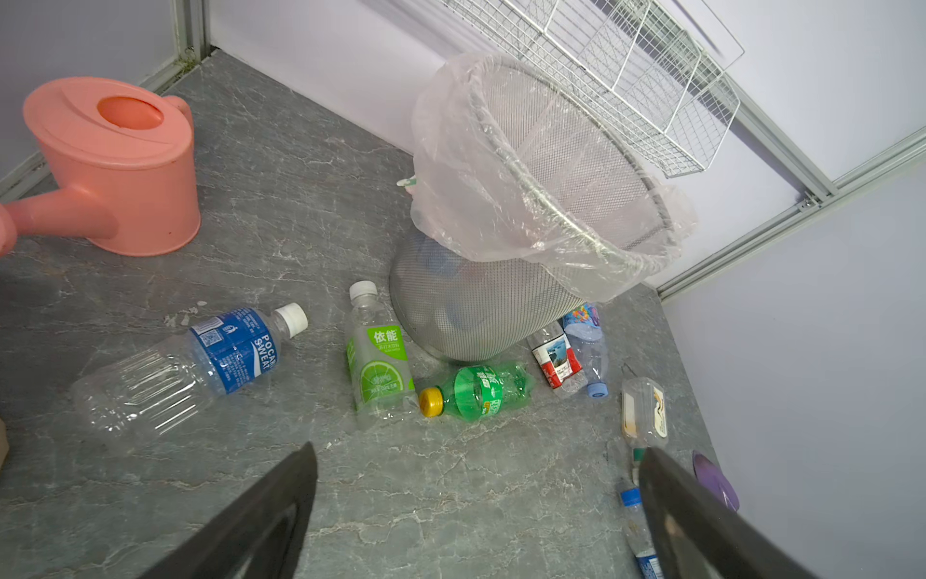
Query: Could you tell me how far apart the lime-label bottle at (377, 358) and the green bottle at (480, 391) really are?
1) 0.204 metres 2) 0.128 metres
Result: 2
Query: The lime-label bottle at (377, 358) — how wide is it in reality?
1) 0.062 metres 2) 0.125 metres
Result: 1
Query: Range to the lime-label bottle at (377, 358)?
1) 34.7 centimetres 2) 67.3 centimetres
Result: 1
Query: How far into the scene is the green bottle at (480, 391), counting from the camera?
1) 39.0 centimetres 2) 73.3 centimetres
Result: 1
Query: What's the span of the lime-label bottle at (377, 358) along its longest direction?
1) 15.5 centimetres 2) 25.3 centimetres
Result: 1
